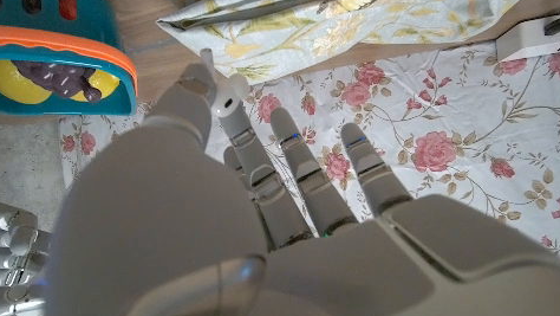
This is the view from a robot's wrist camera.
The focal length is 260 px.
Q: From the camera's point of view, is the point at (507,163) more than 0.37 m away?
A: yes
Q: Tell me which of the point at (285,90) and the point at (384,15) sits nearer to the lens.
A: the point at (384,15)
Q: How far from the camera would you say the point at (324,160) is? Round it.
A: about 0.63 m
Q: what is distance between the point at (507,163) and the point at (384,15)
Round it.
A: about 0.43 m
